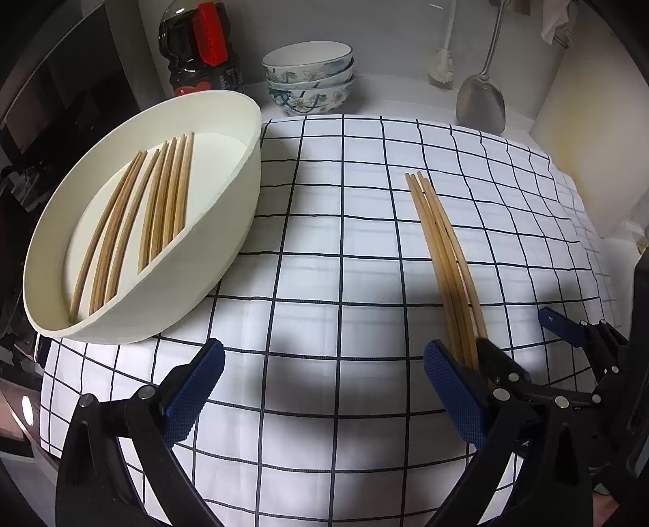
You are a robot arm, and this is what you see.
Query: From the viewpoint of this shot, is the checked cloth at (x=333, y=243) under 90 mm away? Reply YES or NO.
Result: NO
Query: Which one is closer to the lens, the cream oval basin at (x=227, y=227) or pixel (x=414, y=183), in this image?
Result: cream oval basin at (x=227, y=227)
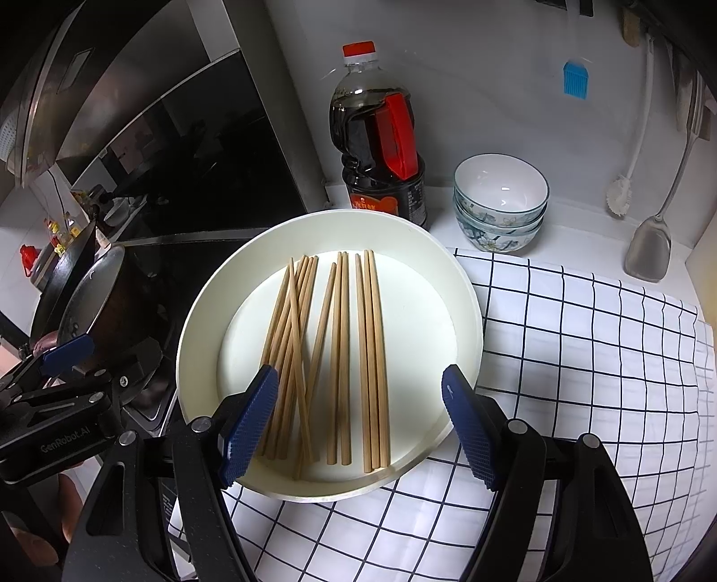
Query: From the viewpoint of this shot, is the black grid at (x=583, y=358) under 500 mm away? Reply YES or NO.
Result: YES
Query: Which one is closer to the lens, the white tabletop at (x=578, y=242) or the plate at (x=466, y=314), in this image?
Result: plate
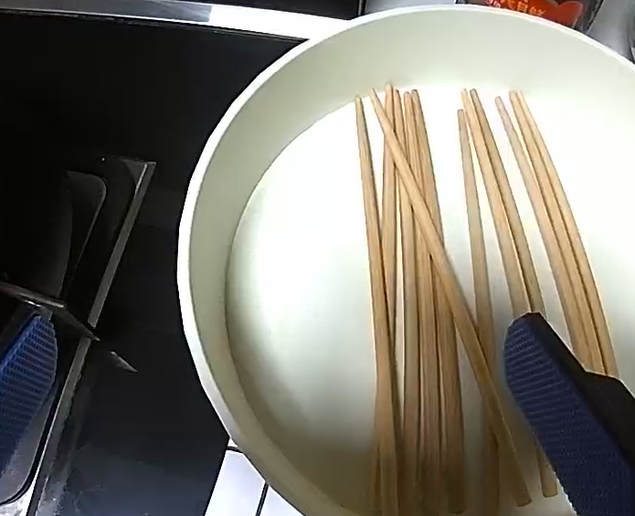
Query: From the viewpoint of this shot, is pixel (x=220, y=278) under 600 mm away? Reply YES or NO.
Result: YES
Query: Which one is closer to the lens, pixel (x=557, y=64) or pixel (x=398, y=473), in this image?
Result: pixel (x=398, y=473)
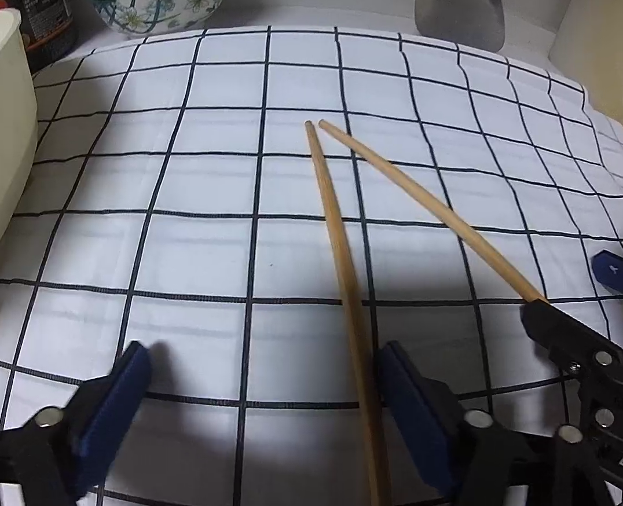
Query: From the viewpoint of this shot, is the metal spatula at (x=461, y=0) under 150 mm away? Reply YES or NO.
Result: NO
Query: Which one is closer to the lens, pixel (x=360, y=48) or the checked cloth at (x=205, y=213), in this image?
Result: checked cloth at (x=205, y=213)
